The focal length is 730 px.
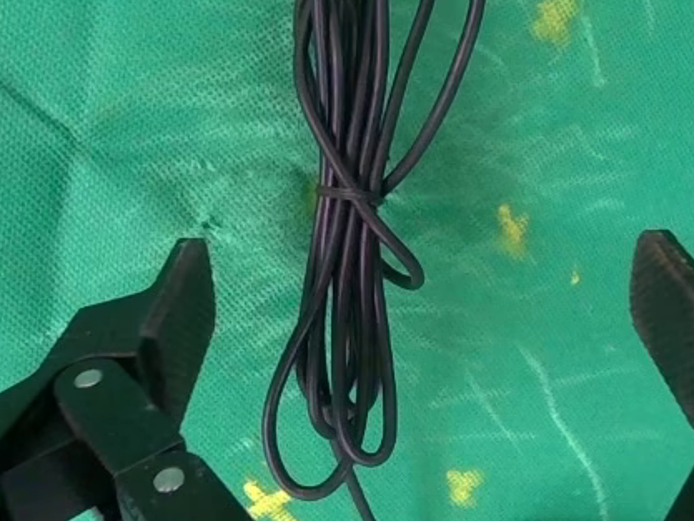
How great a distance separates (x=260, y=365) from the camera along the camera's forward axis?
0.18 meters

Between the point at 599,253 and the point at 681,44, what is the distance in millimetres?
64

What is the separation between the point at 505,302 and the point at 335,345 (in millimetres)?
60

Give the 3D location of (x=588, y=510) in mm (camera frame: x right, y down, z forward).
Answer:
(77, 79, 231)

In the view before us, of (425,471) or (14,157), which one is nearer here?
(14,157)

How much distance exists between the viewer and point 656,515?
0.788 feet

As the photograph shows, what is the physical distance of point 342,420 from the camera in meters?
0.17

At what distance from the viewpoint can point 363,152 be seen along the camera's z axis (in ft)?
0.51

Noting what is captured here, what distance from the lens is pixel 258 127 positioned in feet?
0.56

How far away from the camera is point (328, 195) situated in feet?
0.51

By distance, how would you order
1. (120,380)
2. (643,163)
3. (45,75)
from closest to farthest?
(120,380), (45,75), (643,163)

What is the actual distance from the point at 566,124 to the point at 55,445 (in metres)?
0.15

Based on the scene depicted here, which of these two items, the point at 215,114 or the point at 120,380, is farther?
the point at 215,114

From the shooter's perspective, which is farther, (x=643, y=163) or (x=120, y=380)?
(x=643, y=163)

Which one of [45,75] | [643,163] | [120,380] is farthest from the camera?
[643,163]

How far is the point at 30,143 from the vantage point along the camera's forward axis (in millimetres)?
158

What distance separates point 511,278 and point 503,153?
0.116 feet

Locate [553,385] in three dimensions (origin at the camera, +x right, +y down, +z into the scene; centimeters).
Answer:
(6.1, 3.7, 21.5)

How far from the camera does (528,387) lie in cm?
21.2

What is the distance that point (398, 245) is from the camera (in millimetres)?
157

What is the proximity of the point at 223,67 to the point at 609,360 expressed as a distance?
142mm

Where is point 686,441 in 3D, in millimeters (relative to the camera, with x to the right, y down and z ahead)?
(112, 60, 236)
